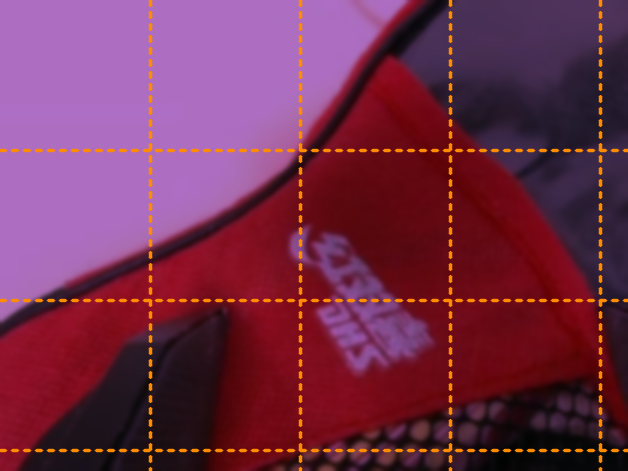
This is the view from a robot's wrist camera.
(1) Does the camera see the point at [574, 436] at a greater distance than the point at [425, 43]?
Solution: No.
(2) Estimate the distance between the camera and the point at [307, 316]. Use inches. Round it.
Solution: The camera is 4 inches from the point at [307, 316].
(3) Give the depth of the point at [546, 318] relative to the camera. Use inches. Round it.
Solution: 4 inches or so.
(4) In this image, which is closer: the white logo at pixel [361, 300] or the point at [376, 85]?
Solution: The white logo at pixel [361, 300] sits closer.
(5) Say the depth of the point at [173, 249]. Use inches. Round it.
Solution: Close to 5 inches.
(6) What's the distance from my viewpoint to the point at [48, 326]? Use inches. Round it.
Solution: Its depth is about 4 inches.
